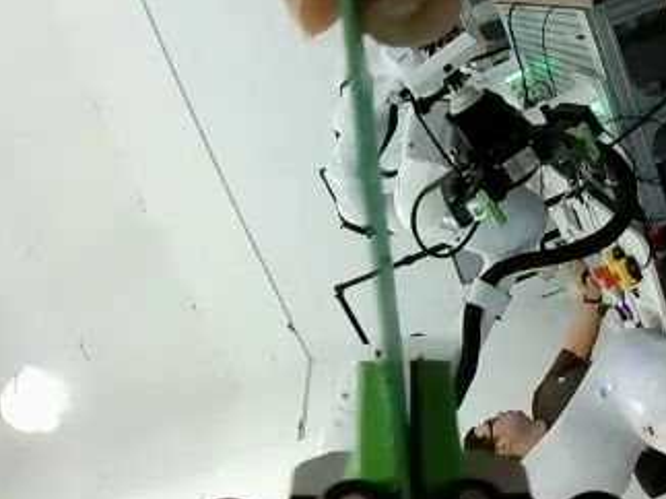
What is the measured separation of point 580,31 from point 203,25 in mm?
3854

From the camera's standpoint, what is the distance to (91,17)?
499.2 cm

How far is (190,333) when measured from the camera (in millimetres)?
5785

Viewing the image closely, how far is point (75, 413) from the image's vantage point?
5.800 meters

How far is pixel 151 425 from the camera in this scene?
5903 millimetres

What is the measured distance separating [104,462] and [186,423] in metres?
0.752

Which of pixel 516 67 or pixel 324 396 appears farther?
pixel 324 396

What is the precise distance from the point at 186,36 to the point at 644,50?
4021 millimetres

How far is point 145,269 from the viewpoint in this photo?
18.314ft

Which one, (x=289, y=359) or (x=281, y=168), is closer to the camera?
(x=281, y=168)

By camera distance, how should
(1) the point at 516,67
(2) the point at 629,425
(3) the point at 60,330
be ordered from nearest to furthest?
(2) the point at 629,425 < (1) the point at 516,67 < (3) the point at 60,330

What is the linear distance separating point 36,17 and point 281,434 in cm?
347.5

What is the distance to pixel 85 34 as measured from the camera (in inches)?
197.70

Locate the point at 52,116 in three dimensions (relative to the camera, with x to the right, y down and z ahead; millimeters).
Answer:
(-2081, -952, 5157)

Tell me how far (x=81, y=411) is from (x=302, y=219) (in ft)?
7.969

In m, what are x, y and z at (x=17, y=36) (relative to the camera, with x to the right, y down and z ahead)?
(-2.337, -1.523, 4.957)

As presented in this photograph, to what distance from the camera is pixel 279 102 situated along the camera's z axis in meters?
5.309

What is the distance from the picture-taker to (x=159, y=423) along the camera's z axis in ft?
19.373

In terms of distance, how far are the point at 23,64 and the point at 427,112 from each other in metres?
5.081

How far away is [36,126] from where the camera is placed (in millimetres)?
5160

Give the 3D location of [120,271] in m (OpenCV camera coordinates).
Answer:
(-1.635, 0.179, 5.562)

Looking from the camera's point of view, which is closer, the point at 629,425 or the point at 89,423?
the point at 629,425

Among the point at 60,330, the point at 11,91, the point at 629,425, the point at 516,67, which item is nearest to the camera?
the point at 629,425
